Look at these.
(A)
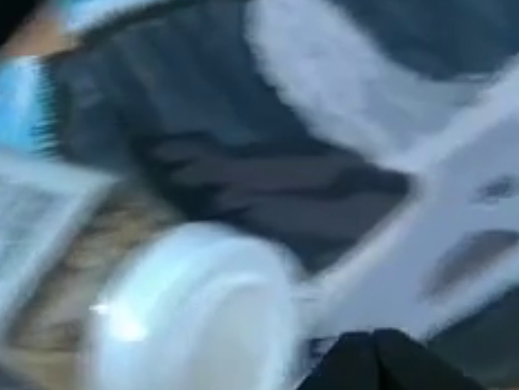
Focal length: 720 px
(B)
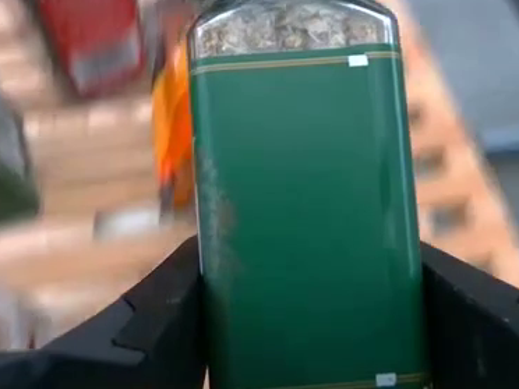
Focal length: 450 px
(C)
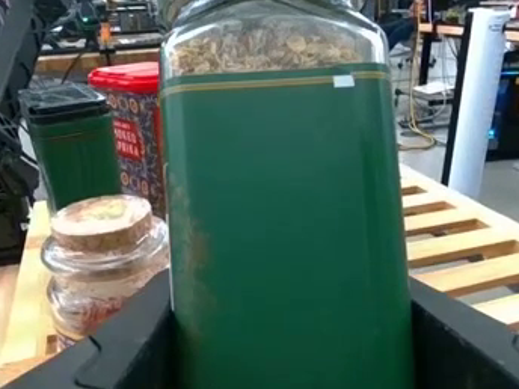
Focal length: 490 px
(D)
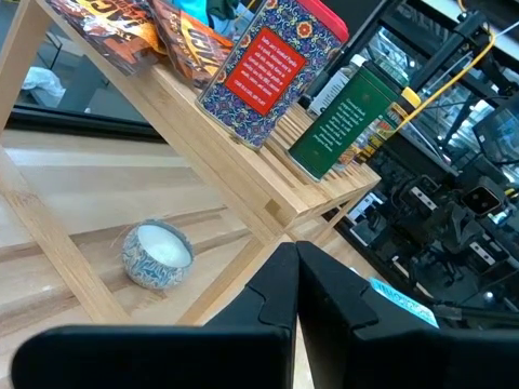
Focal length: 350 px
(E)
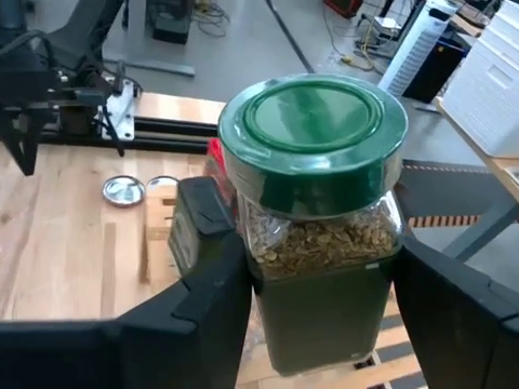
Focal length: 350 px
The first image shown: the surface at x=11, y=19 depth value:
16.5 cm.
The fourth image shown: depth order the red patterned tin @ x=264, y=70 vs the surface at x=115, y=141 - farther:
The surface at x=115, y=141.
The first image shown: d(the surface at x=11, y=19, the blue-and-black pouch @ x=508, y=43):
12.0 cm.
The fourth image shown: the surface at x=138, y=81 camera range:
20.5 cm.
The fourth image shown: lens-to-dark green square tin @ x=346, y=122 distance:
22.8 cm.
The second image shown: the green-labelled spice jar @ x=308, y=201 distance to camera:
8.2 cm.
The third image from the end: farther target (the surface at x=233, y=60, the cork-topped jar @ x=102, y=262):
The cork-topped jar @ x=102, y=262.
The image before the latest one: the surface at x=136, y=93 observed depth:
20.8 cm.
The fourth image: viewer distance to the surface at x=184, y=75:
20.5 cm.
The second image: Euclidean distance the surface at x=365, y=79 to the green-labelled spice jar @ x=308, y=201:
2.5 cm.
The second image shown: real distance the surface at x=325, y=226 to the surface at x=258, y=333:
2.3 cm.
